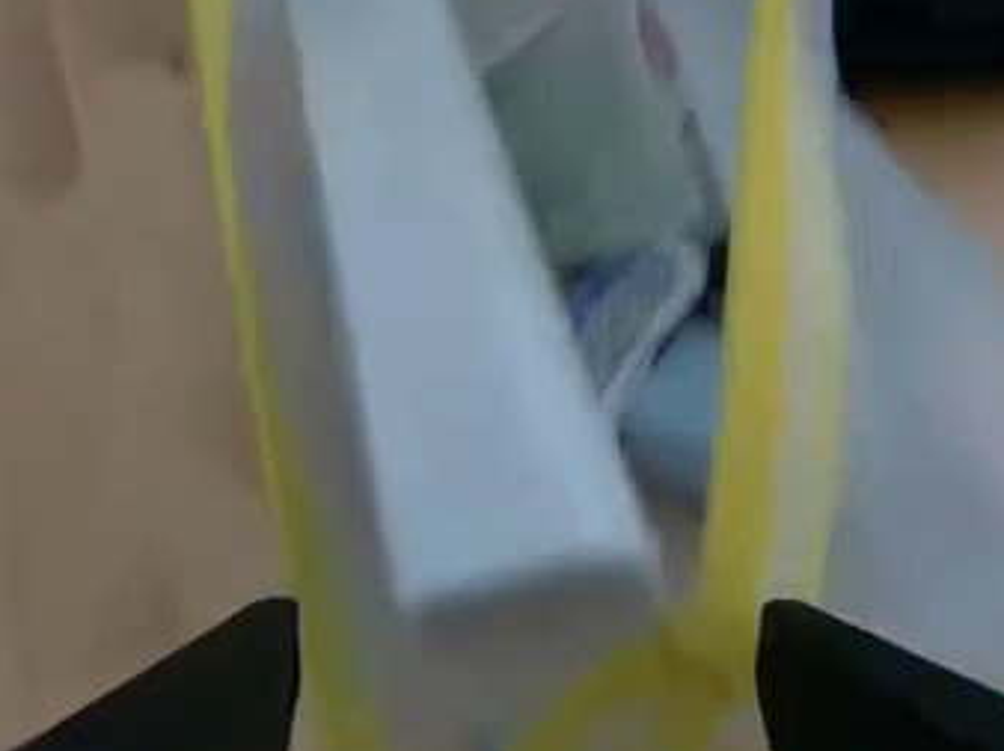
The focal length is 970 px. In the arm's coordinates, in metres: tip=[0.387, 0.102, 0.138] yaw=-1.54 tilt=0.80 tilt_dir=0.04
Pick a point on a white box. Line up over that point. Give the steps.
White box: pixel (452, 384)
Where the gripper would land: (507, 692)
Error right in the image ≈ -0.008 m
Error up in the image ≈ 0.039 m
Image right, in the arm's axes = (cos(yaw), sin(yaw)) = (cos(-1.54), sin(-1.54)) = (0.031, -1.000)
Image up, in the arm's axes = (-sin(yaw), cos(yaw)) = (1.000, 0.031)
Move = error right * image right + error up * image up = -0.008 * (0.031, -1.000) + 0.039 * (1.000, 0.031) = (0.039, 0.009) m
Target = tip + move = (0.387, 0.102) + (0.039, 0.009) = (0.426, 0.111) m
Length of the move = sqrt(0.039^2 + 0.009^2) = 0.040 m
Already lined up (within 0.02 m)? 0.040 >= 0.02, so no
